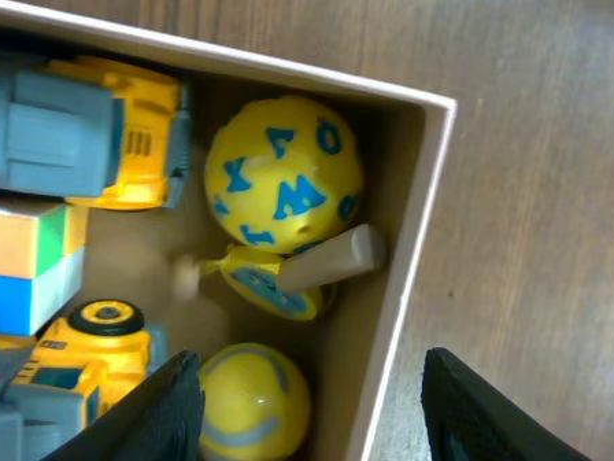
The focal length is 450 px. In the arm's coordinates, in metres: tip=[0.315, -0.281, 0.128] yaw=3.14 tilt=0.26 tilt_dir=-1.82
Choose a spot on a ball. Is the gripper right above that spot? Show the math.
Ball: at (283, 165)
Spot straight below the gripper: (301, 263)
Gap right in the picture ≈ -0.007 m
Gap up in the picture ≈ 0.037 m
Picture right, in the arm's axes = (cos(yaw), sin(yaw)) = (cos(3.14), sin(3.14)) = (-1.000, 0.002)
Picture up, in the arm's axes = (-sin(yaw), cos(yaw)) = (-0.002, -1.000)
Move = gap right × picture right + gap up × picture up = -0.007 × (-1.000, 0.002) + 0.037 × (-0.002, -1.000) = (0.007, -0.037) m
New position = tip + move = (0.315, -0.281) + (0.007, -0.037) = (0.322, -0.318) m
Length of the move = √(0.007² + (-0.037)²) = 0.038 m
Lined up (within 0.02 m)? 0.038 ≥ 0.02, so no
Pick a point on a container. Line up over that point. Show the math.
Container: at (317, 342)
Spot straight below the gripper: (301, 263)
Gap right in the picture ≈ 0.009 m
Gap up in the picture ≈ -0.063 m
Picture right, in the arm's axes = (cos(yaw), sin(yaw)) = (cos(3.14), sin(3.14)) = (-1.000, 0.002)
Picture up, in the arm's axes = (-sin(yaw), cos(yaw)) = (-0.002, -1.000)
Move = gap right × picture right + gap up × picture up = 0.009 × (-1.000, 0.002) + (-0.063) × (-0.002, -1.000) = (-0.009, 0.063) m
New position = tip + move = (0.315, -0.281) + (-0.009, 0.063) = (0.306, -0.218) m
Length of the move = √((-0.009)² + 0.063²) = 0.064 m
Lined up already (within 0.02 m)? 0.064 ≥ 0.02, so no
